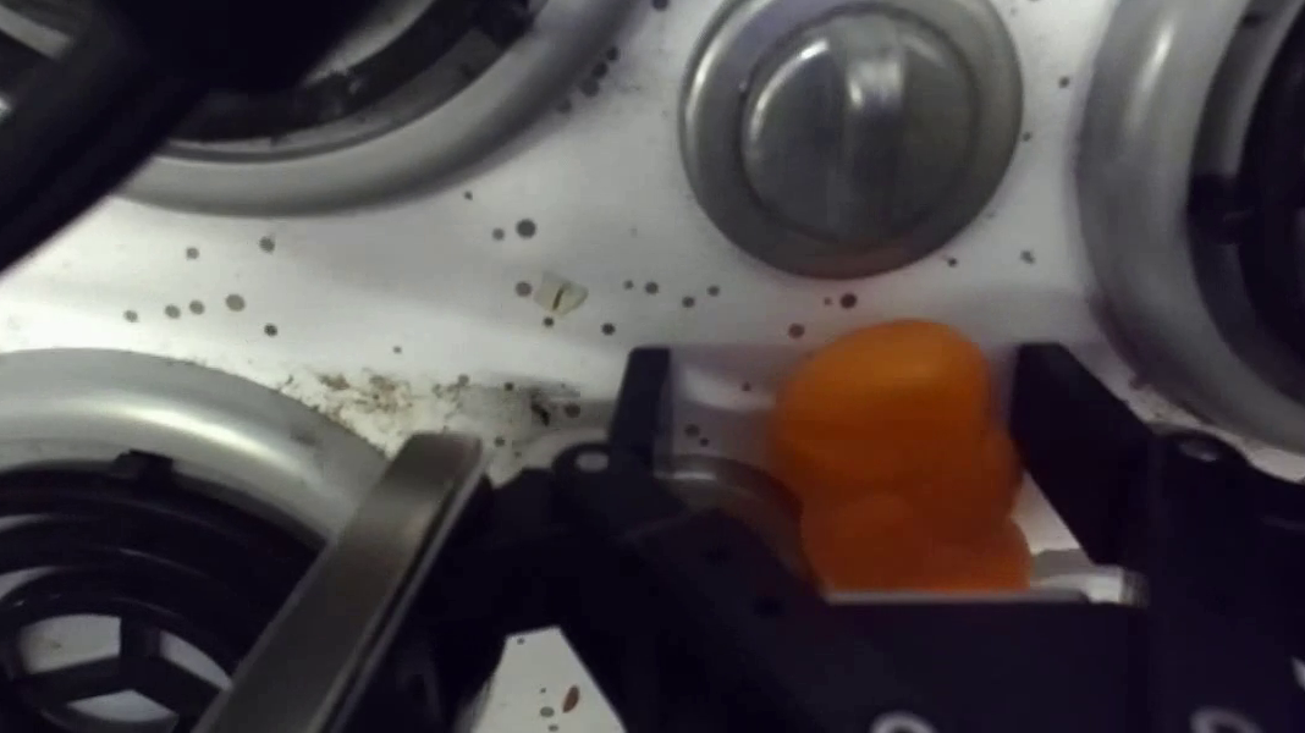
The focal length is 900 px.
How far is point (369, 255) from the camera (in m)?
0.152
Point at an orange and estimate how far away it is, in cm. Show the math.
Position in the image: (895, 441)
Edge pixels: (779, 480), (1014, 448)
Size in pixels = √((1014 − 779)² + (480 − 448)²) = 237 px
Physical size ≈ 4.2 cm
Depth = focal length × physical size / size in pixels = 900 × 4.2 / 237 = 15.9 cm
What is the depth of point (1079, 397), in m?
0.145
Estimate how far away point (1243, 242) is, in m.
0.137
